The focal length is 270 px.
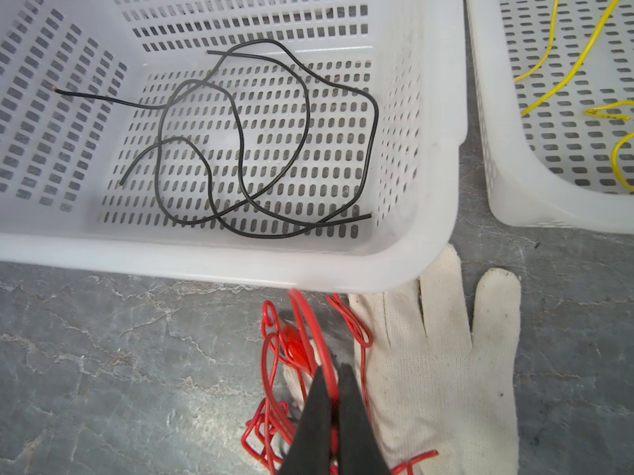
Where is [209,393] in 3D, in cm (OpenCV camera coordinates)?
(-7.8, 10.6, 20.4)

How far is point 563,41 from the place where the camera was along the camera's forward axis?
0.215 meters

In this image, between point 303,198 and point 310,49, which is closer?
point 303,198

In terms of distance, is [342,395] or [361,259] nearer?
[342,395]

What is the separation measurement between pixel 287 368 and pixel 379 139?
17.9 centimetres

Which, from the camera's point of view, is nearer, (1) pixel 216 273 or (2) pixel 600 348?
(1) pixel 216 273

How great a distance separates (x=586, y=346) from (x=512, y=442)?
0.242 feet

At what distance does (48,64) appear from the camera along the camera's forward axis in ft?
0.810

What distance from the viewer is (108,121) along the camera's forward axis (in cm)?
28.7

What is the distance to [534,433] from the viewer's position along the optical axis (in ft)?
0.509

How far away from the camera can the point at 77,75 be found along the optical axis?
0.265 meters

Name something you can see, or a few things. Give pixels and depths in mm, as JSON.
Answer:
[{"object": "glove", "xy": [441, 361], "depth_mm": 169}]

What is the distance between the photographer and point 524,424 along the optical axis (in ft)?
0.516

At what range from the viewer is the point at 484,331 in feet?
0.554

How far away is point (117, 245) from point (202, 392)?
0.130 m

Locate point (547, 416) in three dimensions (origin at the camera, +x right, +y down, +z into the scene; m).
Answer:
(0.138, 0.101, 0.156)

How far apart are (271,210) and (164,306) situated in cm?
11.7

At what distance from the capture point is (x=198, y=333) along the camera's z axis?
0.218 meters
